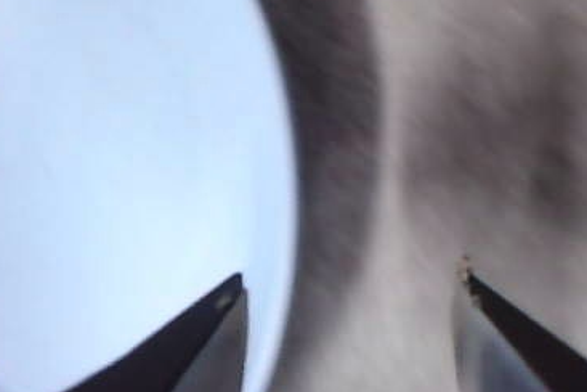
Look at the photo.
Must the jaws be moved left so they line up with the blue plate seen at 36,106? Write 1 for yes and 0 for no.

1

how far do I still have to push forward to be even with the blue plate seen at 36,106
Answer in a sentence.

It's 10.1 cm.

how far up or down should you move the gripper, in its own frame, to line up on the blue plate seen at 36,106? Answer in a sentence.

It's 0.7 cm up.

